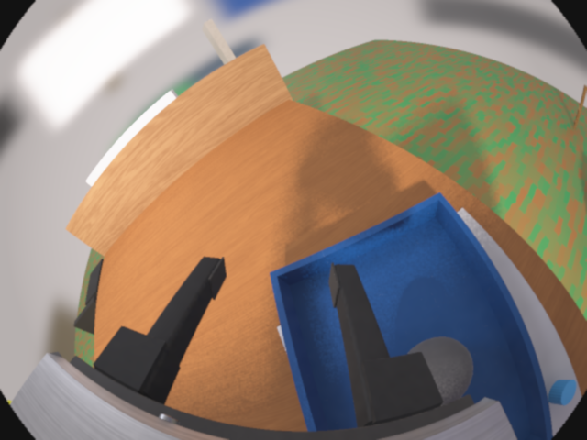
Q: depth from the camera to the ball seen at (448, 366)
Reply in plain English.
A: The z-distance from the camera to the ball seen at (448, 366) is 89 mm.
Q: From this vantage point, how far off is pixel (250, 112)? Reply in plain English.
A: In camera coordinates, pixel (250, 112) has a depth of 575 mm.
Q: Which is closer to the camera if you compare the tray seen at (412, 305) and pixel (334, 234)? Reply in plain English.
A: When the tray seen at (412, 305) and pixel (334, 234) are compared by distance to the camera, the closer is the tray seen at (412, 305).
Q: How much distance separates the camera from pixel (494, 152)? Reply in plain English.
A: Relative to the camera, pixel (494, 152) sits at a depth of 1000 mm.
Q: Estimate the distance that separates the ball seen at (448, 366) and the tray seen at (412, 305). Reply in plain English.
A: The distance from the ball seen at (448, 366) to the tray seen at (412, 305) is 88 mm.
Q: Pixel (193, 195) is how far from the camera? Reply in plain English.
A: The depth of pixel (193, 195) is 475 mm.
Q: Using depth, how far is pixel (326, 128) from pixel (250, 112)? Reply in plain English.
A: The 3D distance between pixel (326, 128) and pixel (250, 112) comes to 291 mm.
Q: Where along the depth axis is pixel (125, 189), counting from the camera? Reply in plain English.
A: From the lens, pixel (125, 189) is about 518 mm away.
